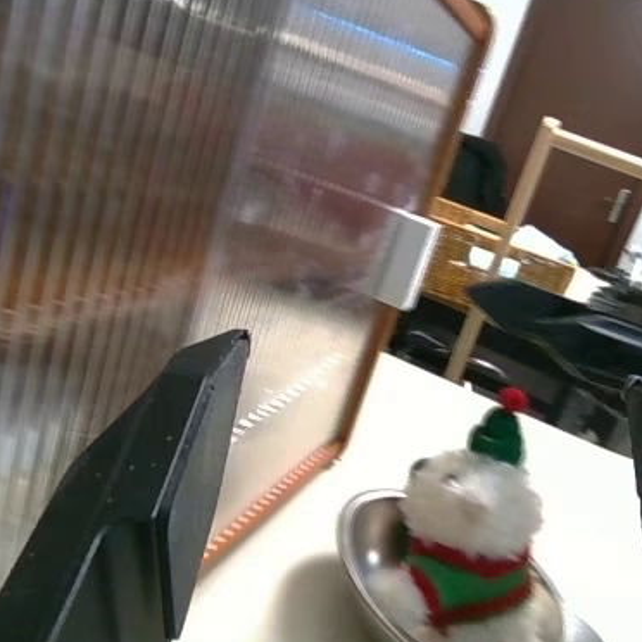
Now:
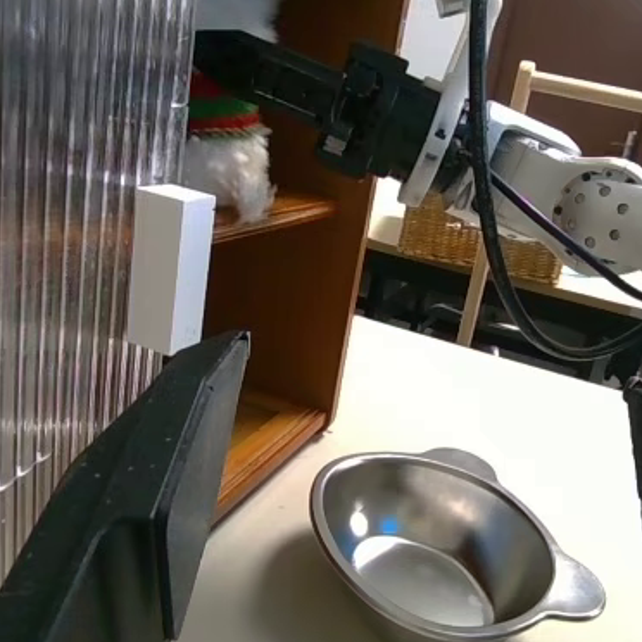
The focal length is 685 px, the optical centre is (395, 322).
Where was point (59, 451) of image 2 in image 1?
hidden
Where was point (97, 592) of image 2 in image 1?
on the gripper
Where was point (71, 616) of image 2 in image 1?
on the gripper
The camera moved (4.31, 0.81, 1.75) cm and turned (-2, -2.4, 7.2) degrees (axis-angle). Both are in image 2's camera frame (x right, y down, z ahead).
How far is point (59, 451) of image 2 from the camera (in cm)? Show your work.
In image 1: hidden, so can't triangulate
Estimated depth: about 23.6 cm
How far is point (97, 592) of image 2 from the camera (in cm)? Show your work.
In image 1: it moves with the camera, so can't triangulate
Estimated depth: about 6.6 cm
